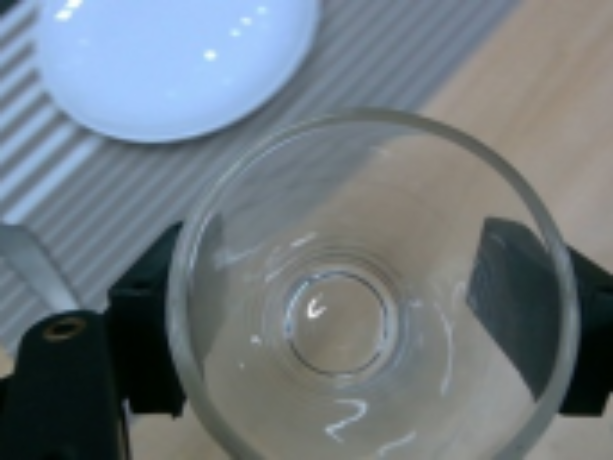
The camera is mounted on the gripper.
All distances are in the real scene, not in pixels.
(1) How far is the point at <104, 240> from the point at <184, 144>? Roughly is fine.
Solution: 8 centimetres
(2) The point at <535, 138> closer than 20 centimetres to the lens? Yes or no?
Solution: no
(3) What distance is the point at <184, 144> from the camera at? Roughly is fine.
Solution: 28 centimetres
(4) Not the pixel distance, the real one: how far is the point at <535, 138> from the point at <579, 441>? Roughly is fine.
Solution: 17 centimetres
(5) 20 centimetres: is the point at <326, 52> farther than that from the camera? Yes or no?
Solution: yes
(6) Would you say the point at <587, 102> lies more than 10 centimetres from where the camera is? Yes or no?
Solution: yes
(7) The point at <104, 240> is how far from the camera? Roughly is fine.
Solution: 27 centimetres
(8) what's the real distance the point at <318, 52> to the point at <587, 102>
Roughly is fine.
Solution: 18 centimetres
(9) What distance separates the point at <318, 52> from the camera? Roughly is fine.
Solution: 29 centimetres
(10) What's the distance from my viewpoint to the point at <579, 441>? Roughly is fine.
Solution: 21 centimetres
